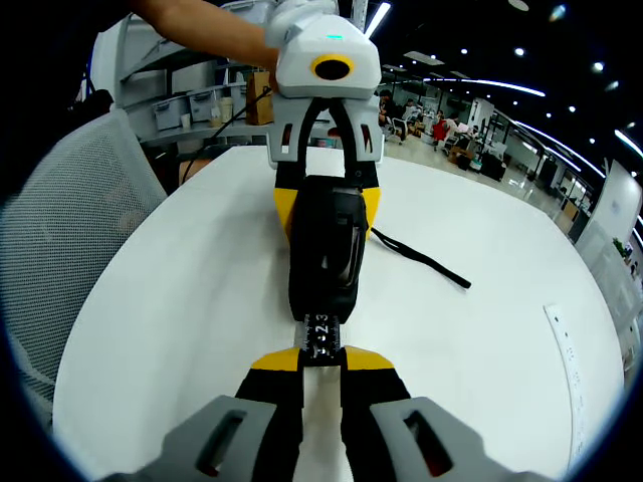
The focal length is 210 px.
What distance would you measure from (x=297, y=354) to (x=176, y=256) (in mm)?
174

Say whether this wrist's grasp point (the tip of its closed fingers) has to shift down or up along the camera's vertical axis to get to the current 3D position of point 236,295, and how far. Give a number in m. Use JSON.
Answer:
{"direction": "up", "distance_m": 0.023}

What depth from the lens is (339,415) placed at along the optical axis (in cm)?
10.3

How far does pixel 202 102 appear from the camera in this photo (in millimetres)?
931

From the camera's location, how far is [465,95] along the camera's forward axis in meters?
3.718

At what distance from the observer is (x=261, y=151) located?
44.2 centimetres

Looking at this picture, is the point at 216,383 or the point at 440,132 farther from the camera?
the point at 440,132

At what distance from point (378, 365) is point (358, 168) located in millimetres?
146

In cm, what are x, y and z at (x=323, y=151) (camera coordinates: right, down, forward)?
(-1.2, -23.6, 47.2)

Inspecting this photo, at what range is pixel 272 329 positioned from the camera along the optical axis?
0.145 metres

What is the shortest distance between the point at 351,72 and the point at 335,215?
103 mm

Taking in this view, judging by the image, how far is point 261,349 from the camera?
0.131m

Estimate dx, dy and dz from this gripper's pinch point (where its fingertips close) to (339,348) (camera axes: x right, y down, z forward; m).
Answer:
(0.003, -0.001, -0.007)

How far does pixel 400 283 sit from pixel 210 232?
0.211m

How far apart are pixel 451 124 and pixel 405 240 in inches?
210.31

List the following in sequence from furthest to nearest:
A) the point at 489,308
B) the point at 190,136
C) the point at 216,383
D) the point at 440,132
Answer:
the point at 440,132, the point at 190,136, the point at 489,308, the point at 216,383

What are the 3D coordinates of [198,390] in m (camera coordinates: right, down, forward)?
(-0.087, 0.095, 0.099)

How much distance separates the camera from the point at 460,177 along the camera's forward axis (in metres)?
0.510

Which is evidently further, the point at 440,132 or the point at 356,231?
the point at 440,132

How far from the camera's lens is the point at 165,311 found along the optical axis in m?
0.136

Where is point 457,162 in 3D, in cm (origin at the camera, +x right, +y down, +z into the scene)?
(277.8, -186.3, 365.2)

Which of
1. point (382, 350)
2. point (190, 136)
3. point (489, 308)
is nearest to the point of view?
point (382, 350)

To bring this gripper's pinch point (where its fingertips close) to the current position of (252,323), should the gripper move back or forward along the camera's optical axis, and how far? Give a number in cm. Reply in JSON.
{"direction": "forward", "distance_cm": 2.0}

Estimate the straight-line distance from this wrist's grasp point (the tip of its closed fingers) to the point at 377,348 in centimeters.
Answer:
3.8

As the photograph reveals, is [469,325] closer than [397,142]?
Yes

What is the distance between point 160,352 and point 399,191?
39.1 centimetres

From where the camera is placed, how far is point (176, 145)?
1.306 meters
